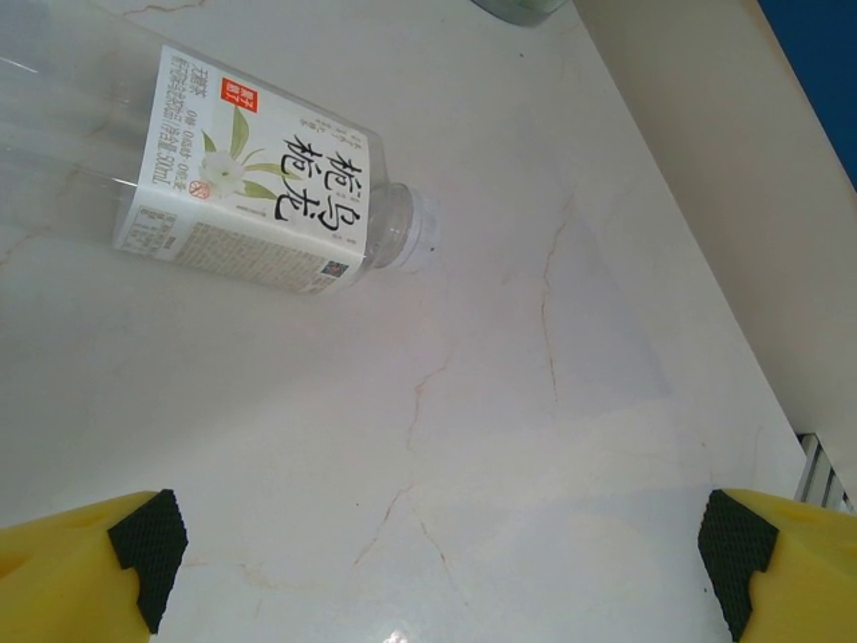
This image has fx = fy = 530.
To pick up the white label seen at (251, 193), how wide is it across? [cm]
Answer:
7.8 cm.
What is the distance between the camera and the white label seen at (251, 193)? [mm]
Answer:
177 mm.
